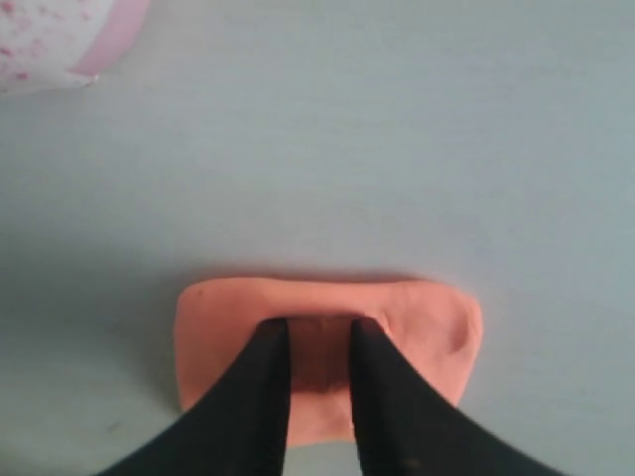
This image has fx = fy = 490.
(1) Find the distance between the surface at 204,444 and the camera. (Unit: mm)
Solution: I'd estimate 68 mm.
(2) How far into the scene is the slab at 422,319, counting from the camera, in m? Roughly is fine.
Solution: Roughly 0.12 m.
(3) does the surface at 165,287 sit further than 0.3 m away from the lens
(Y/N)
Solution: N
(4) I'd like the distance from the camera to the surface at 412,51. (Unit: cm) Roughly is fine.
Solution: 12 cm from the camera.
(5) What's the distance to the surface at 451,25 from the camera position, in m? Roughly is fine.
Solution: 0.11 m, roughly.
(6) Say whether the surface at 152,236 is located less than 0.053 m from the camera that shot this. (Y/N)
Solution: N
